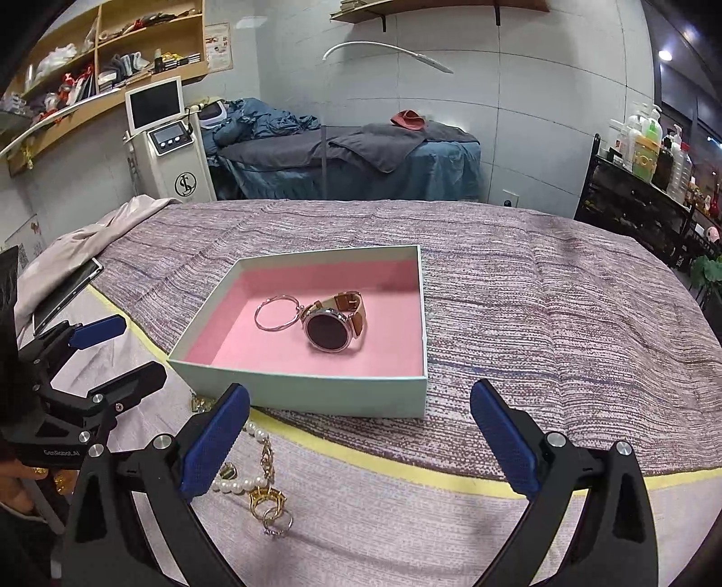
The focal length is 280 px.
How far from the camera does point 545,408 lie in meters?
0.15

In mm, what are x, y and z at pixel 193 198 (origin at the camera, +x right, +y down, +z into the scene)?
(-919, -579, 1239)

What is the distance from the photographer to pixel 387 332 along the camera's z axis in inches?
9.44

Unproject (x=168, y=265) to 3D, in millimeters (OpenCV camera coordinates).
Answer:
(-320, -65, 376)

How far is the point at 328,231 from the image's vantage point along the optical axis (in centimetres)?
40.7

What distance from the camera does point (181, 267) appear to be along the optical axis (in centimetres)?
35.4

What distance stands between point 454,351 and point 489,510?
12.7cm

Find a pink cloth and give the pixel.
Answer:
(81,239)

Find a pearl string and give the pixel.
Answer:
(233, 486)

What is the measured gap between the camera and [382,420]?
17.8cm

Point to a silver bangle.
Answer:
(260, 315)

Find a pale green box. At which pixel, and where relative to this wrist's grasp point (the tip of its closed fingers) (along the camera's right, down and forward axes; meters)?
(293, 386), offset (-0.043, 0.015, 0.035)

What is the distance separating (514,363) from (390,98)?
1642 millimetres

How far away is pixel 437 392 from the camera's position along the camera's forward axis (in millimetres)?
187

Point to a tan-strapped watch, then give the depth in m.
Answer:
(328, 330), 0.220 m

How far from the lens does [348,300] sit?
263 mm

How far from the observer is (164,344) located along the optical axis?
0.25m

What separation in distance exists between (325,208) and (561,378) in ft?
1.47

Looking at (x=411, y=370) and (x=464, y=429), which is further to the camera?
(x=411, y=370)

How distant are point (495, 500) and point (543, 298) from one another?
0.20m

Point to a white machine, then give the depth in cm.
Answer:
(167, 149), 97.9 cm

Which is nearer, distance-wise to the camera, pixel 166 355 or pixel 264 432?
pixel 264 432
